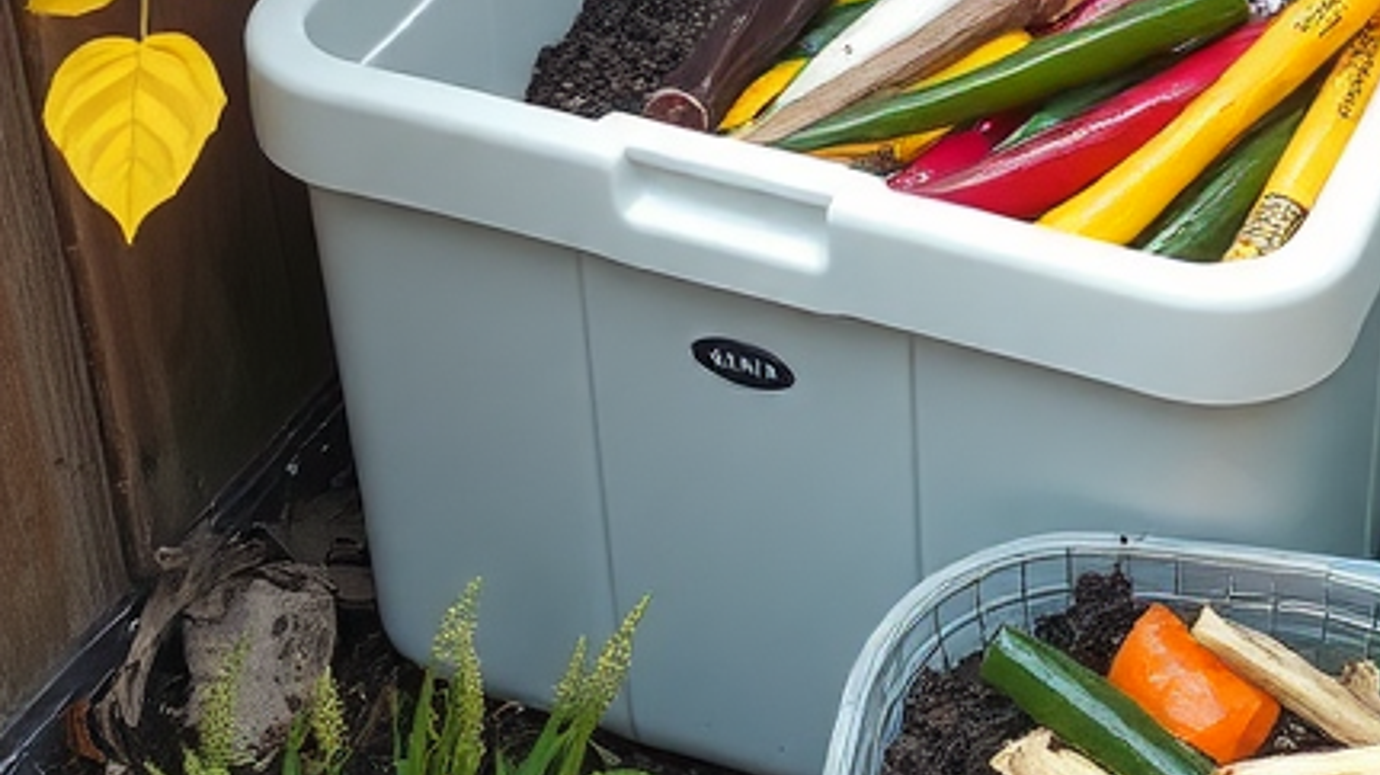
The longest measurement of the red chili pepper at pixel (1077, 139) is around 0.19 m.
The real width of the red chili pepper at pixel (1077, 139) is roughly 0.03 m.
